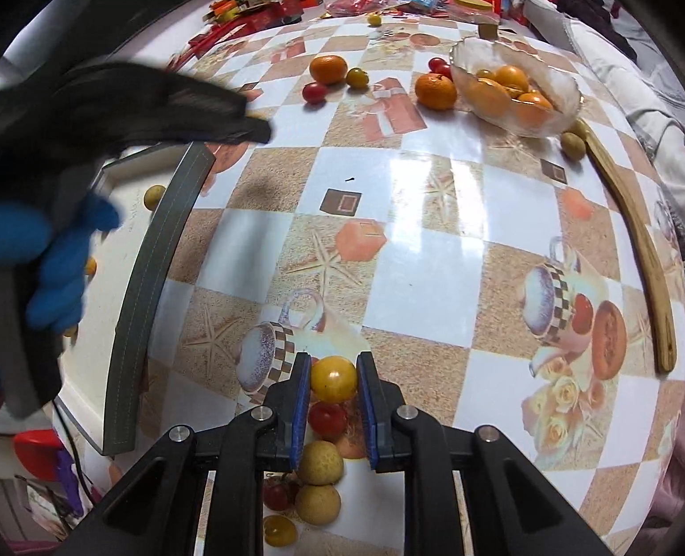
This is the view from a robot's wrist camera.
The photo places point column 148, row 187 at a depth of 0.237 meters.
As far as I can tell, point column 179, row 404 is 0.155 meters from the camera.
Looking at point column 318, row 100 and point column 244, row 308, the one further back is point column 318, row 100.
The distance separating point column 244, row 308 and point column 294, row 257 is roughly 0.047 meters.
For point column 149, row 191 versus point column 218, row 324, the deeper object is point column 149, row 191.
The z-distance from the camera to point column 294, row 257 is 0.173 meters.
